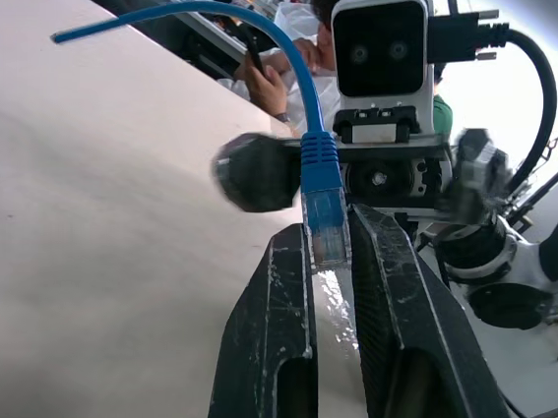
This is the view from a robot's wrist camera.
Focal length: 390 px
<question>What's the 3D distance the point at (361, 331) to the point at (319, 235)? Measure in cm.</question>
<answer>2.6 centimetres</answer>
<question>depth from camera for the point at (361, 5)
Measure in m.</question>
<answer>0.164 metres</answer>
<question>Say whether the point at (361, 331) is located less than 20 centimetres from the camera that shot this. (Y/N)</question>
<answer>Y</answer>
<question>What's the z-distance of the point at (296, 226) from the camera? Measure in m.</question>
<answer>0.091 metres</answer>
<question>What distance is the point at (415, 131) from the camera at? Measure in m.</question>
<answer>0.166 metres</answer>
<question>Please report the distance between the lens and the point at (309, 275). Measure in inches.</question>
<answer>2.8 inches</answer>
